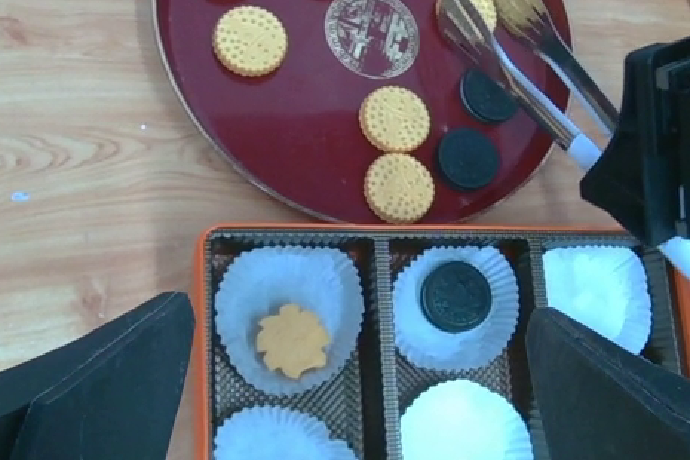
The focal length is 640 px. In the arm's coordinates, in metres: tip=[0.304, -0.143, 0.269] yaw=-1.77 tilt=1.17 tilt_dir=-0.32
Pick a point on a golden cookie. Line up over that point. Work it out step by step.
Golden cookie: pixel (250, 36)
Going straight down, the gripper lands at: (247, 373)
Error right in the picture ≈ -0.014 m
Error up in the picture ≈ 0.216 m
Picture right, in the arm's axes = (cos(yaw), sin(yaw)) = (cos(-1.77), sin(-1.77)) = (-0.198, -0.980)
Picture up, in the arm's axes = (-sin(yaw), cos(yaw)) = (0.980, -0.198)
Move = error right · picture right + error up · picture up = -0.014 · (-0.198, -0.980) + 0.216 · (0.980, -0.198) = (0.214, -0.029) m
New position = tip + move = (0.304, -0.143) + (0.214, -0.029) = (0.518, -0.172) m
Length of the move = √(0.214² + (-0.029)²) = 0.216 m
Already lined up (within 0.02 m)? 0.216 ≥ 0.02, so no
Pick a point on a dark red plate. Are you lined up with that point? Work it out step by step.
Dark red plate: pixel (276, 120)
Going straight down, the gripper lands at: (247, 373)
Error right in the picture ≈ 0.009 m
Error up in the picture ≈ 0.164 m
Picture right, in the arm's axes = (cos(yaw), sin(yaw)) = (cos(-1.77), sin(-1.77)) = (-0.198, -0.980)
Picture up, in the arm's axes = (-sin(yaw), cos(yaw)) = (0.980, -0.198)
Move = error right · picture right + error up · picture up = 0.009 · (-0.198, -0.980) + 0.164 · (0.980, -0.198) = (0.159, -0.041) m
New position = tip + move = (0.304, -0.143) + (0.159, -0.041) = (0.463, -0.184) m
Length of the move = √(0.159² + (-0.041)²) = 0.164 m
Lined up (within 0.02 m)? 0.164 ≥ 0.02, so no
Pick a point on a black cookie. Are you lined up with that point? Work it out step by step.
Black cookie: pixel (456, 294)
Going straight down, the gripper lands at: (247, 373)
Error right in the picture ≈ 0.133 m
Error up in the picture ≈ 0.055 m
Picture right, in the arm's axes = (cos(yaw), sin(yaw)) = (cos(-1.77), sin(-1.77)) = (-0.198, -0.980)
Picture up, in the arm's axes = (-sin(yaw), cos(yaw)) = (0.980, -0.198)
Move = error right · picture right + error up · picture up = 0.133 · (-0.198, -0.980) + 0.055 · (0.980, -0.198) = (0.028, -0.141) m
New position = tip + move = (0.304, -0.143) + (0.028, -0.141) = (0.332, -0.284) m
Length of the move = √(0.028² + (-0.141)²) = 0.144 m
Lined up (within 0.02 m)? 0.144 ≥ 0.02, so no
